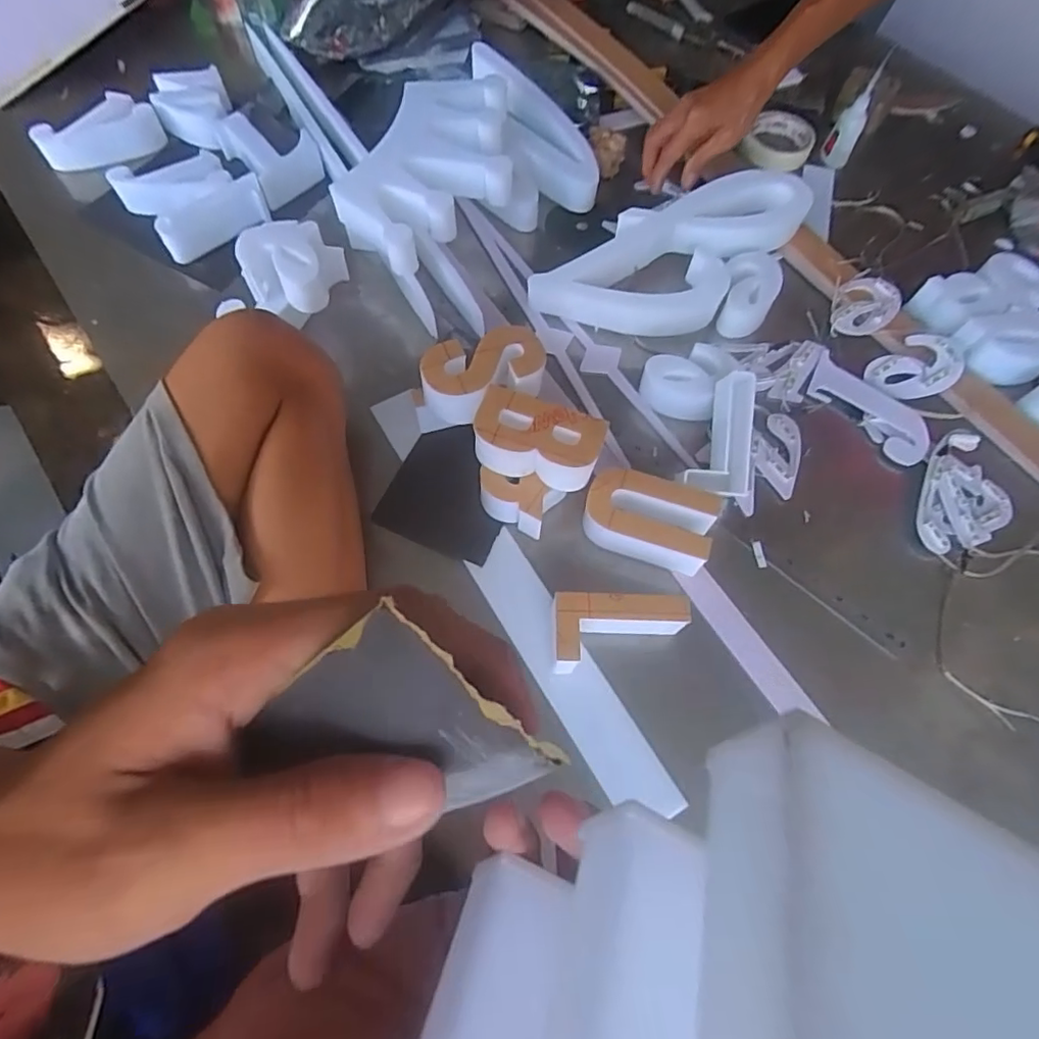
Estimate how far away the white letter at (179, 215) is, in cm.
69.3
